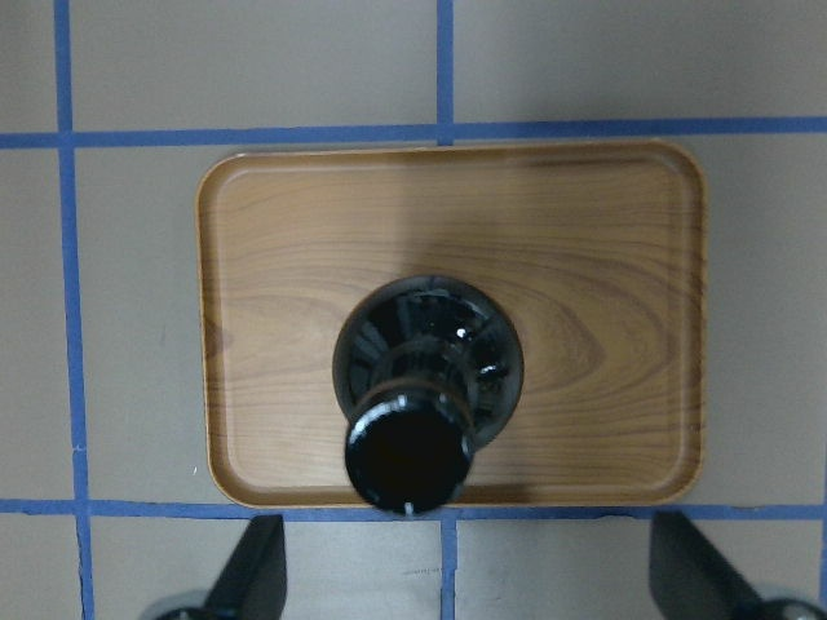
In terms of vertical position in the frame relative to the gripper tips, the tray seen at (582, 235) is further up.
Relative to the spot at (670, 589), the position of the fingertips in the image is higher.
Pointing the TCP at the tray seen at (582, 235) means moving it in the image up.
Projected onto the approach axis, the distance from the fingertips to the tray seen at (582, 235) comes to 22.0 cm.
